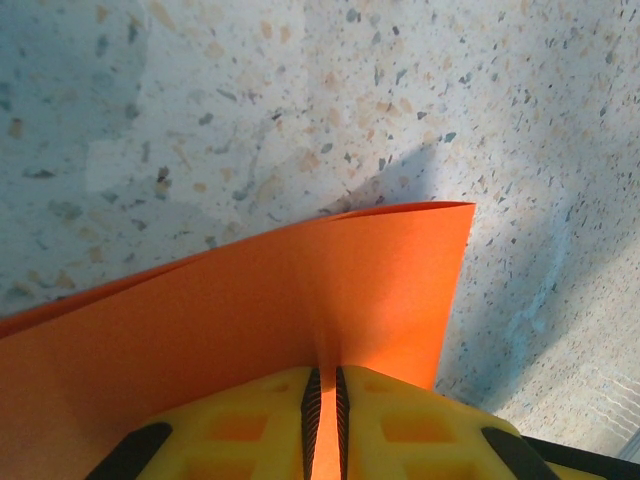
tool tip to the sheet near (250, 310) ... 3.1 centimetres
